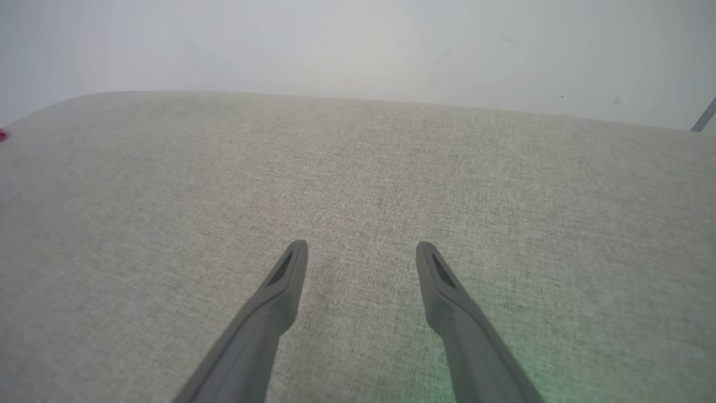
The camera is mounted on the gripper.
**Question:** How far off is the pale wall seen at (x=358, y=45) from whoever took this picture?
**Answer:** Roughly 39.4cm

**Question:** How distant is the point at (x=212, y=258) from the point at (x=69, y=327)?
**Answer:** Roughly 7.0cm

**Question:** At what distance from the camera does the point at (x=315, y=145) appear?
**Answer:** Roughly 20.5cm

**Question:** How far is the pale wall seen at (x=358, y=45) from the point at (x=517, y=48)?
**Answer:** Roughly 20.8cm

